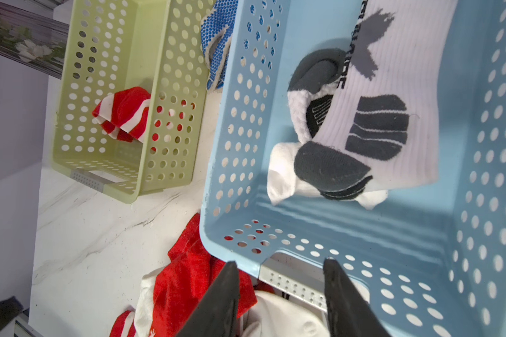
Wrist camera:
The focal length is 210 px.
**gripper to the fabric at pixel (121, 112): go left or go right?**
left

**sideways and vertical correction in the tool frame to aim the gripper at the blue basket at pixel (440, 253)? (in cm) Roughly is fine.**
14 centimetres to the right, 7 centimetres down

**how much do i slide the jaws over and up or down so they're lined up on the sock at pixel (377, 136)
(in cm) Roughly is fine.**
7 centimetres to the right, 3 centimetres up

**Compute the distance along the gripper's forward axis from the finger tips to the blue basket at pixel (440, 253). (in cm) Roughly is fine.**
7 centimetres

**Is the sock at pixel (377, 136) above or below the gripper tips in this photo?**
above

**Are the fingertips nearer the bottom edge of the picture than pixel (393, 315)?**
no

